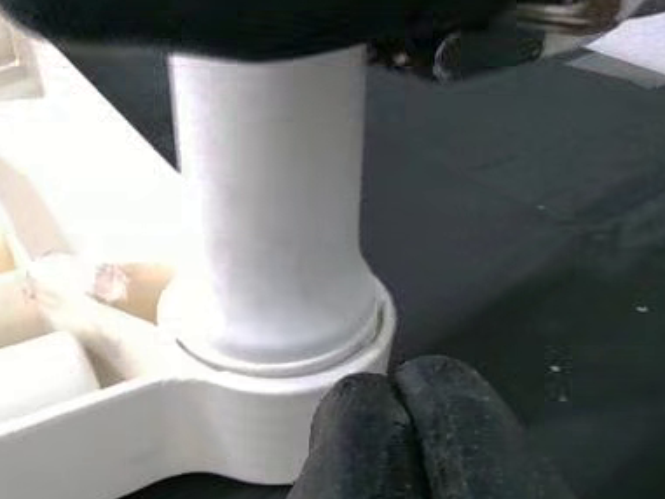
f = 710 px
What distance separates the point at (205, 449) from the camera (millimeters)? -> 200 mm
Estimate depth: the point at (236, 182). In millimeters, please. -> 165 mm
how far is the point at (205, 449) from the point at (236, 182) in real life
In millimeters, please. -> 82 mm
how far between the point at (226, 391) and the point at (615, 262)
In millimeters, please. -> 224 mm
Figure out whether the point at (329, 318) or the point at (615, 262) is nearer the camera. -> the point at (329, 318)
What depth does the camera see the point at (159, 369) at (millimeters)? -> 190 mm
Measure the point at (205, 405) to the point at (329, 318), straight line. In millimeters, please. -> 41 mm
